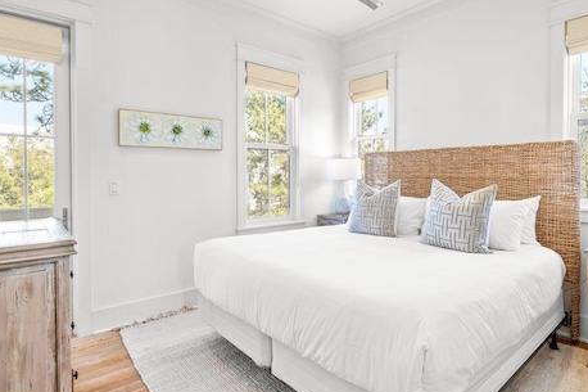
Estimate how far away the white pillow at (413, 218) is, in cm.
314.3
